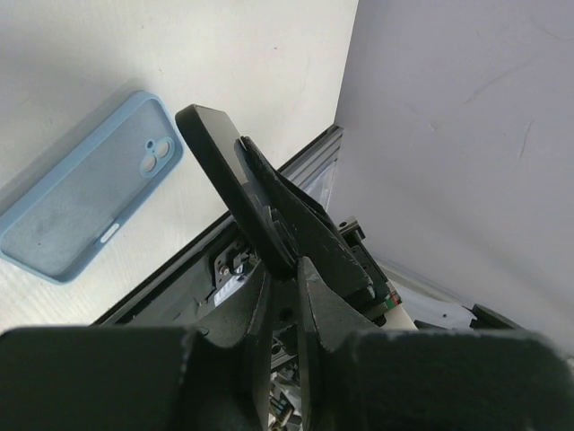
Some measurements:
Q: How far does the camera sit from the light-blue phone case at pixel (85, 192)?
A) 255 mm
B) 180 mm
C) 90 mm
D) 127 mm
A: A
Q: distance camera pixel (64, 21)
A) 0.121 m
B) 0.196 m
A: B
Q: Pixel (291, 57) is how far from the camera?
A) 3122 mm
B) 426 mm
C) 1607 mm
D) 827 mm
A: B
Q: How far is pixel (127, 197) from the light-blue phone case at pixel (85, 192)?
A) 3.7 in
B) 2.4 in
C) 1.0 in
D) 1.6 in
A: D
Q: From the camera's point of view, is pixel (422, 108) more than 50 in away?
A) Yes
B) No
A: B
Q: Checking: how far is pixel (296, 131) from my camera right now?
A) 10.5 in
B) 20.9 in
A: B
